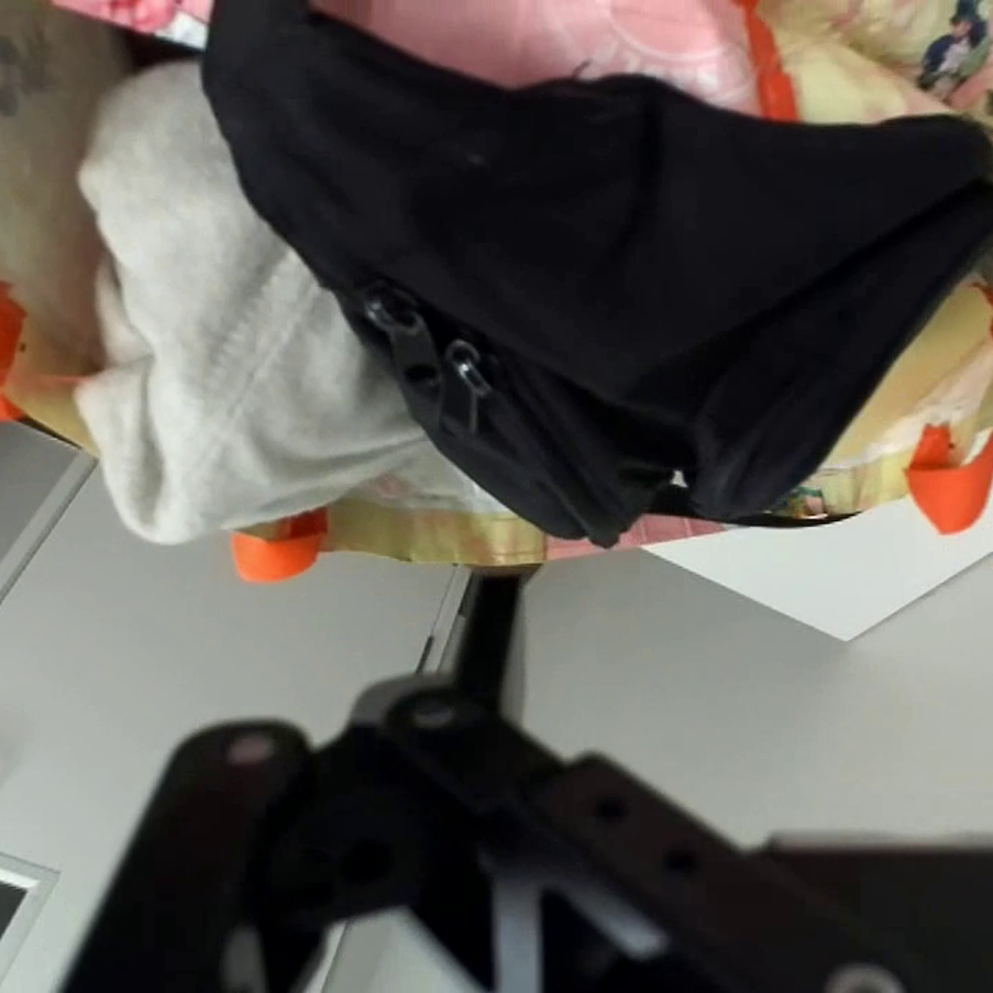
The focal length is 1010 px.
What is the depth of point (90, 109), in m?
0.281
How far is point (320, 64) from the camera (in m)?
0.193
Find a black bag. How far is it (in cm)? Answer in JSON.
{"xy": [642, 271], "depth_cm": 22.7}
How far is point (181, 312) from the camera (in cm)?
26.3
